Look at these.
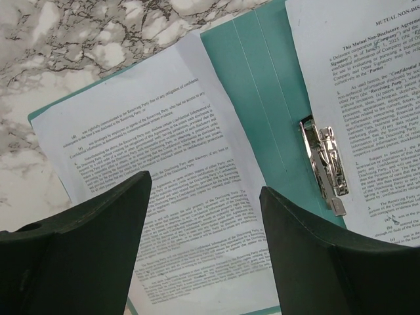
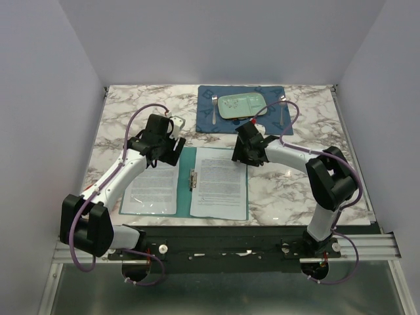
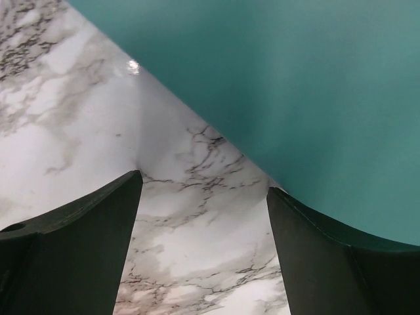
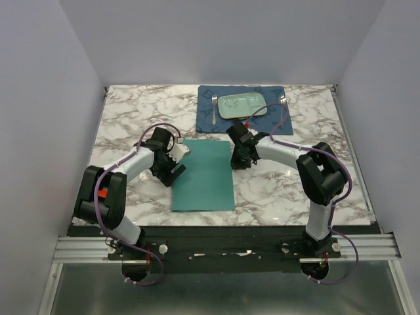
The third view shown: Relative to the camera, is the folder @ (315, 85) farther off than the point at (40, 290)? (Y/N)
Y.

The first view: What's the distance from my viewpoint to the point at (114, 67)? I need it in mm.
249

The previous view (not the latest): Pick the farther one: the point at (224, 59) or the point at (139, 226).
point at (139, 226)

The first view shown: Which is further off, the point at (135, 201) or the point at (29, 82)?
point at (29, 82)

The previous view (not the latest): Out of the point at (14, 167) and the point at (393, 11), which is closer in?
point at (393, 11)

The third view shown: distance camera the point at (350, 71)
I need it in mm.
114

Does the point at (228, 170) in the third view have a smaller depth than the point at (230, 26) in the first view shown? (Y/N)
Y.

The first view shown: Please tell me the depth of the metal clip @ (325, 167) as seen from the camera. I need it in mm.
242

